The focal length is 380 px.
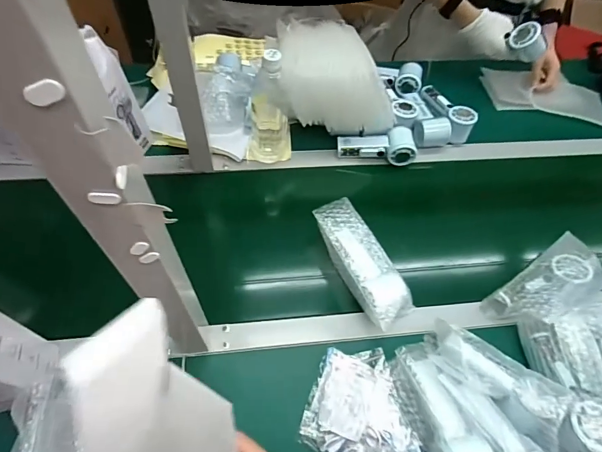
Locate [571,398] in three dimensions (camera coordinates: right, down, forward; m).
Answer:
(0.352, 0.224, 0.495)

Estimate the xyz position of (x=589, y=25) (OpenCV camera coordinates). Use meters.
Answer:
(1.291, -0.897, 1.704)

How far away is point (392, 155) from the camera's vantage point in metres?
0.742

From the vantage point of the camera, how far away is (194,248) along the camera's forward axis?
3.121ft

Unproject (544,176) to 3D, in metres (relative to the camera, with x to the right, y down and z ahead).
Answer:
(0.707, -0.142, 1.104)

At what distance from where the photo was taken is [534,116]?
34.39 inches

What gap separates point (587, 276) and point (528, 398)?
23.1cm

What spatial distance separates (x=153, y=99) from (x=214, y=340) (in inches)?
20.60

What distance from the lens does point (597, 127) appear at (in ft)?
2.805

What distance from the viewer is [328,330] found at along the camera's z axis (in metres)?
0.598

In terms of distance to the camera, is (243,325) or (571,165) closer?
(243,325)

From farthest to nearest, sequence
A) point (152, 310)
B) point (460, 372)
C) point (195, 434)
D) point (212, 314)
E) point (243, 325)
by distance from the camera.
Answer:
point (212, 314)
point (243, 325)
point (460, 372)
point (195, 434)
point (152, 310)

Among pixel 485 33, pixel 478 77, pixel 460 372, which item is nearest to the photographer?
pixel 460 372

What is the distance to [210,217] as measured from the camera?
0.938 meters

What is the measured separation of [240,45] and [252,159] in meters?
0.309

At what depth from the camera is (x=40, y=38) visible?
15.2cm

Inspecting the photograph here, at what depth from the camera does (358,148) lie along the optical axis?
75.3 cm

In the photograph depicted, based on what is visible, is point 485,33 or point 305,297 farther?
point 305,297

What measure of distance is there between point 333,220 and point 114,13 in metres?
0.973

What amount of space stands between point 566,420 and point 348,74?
1.954 ft

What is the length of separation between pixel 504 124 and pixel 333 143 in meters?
0.426

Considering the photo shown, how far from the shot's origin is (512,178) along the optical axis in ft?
3.767

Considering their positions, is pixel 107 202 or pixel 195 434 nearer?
pixel 107 202
